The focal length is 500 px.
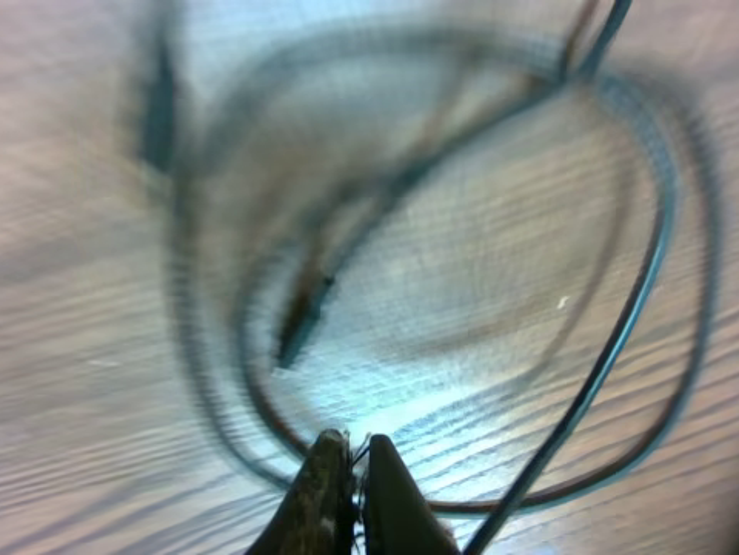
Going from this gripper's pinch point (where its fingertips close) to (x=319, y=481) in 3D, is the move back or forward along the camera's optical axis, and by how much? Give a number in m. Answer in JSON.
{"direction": "back", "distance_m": 0.022}

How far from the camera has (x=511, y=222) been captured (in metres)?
0.17

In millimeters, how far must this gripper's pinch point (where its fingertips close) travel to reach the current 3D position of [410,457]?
102

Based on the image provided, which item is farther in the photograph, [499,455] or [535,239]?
[499,455]

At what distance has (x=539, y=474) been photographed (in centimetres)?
20.2

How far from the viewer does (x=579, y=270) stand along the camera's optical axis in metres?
0.18

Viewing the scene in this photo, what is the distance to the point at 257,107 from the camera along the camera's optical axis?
0.14m

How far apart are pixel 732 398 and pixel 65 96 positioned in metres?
0.26

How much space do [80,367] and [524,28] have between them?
0.573ft

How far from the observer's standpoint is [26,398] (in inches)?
6.33

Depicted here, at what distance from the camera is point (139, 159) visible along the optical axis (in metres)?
0.14

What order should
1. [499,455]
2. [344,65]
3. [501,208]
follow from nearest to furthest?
[344,65] → [501,208] → [499,455]

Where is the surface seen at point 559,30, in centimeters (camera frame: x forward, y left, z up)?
(15.1, -5.8, 7.5)

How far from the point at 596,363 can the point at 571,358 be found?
11 mm

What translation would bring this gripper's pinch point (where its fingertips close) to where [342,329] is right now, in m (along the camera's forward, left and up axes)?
(0.075, 0.008, 0.017)

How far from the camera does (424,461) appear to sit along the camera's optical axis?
0.19 m

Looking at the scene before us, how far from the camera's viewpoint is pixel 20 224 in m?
0.14

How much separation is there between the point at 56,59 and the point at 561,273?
16.8cm

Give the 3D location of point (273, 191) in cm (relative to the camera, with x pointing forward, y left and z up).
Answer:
(15.3, 2.9, 2.6)

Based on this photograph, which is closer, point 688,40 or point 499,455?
point 688,40

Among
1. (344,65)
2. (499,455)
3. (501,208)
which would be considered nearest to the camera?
(344,65)

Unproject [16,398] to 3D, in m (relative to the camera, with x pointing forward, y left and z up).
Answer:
(0.160, 0.115, -0.039)

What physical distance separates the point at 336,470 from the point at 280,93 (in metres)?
0.11

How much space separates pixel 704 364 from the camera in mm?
198

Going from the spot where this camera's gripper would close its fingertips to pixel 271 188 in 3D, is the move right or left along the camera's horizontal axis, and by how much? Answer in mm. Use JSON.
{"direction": "left", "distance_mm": 29}
